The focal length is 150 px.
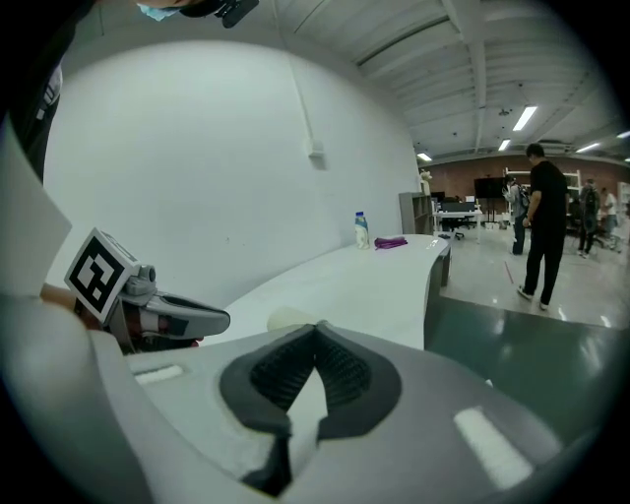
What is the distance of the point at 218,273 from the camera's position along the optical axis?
52.7 cm

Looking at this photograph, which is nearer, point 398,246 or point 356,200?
point 398,246

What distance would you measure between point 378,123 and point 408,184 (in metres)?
0.787

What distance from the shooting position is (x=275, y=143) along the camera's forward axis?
61.1cm

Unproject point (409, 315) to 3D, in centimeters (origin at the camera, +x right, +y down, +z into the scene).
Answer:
(20.3, 14.2, 27.7)

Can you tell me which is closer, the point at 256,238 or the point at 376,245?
the point at 256,238

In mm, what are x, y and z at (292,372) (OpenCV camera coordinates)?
(-15, 80, 80)

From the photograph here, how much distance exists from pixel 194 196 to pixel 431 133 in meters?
4.917

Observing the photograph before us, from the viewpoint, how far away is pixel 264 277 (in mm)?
641

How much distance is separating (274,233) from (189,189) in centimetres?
39.4

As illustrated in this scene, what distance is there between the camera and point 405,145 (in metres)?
1.518

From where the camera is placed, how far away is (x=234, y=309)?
44.0 cm

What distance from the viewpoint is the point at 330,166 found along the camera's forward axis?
81.7 cm

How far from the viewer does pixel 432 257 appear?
501mm

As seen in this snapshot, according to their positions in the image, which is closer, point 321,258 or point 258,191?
point 258,191

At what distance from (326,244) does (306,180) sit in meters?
0.366

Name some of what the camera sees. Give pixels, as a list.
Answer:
- hair dryer [283, 316]

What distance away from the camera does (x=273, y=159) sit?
2.029 feet
